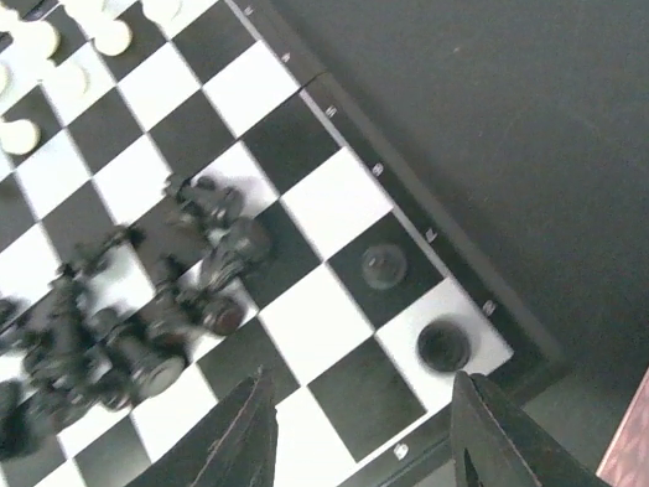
Input: Where do I need to move, side to side and up and down, to be pointing at the board at x=214, y=94, in centimeters?
Output: Move the gripper 6.2 centimetres left and 3.4 centimetres up.
Input: How far does the TCP still need to travel forward to reach the level of the board at x=214, y=94, in centimeters?
Output: Around 13.7 centimetres to go.
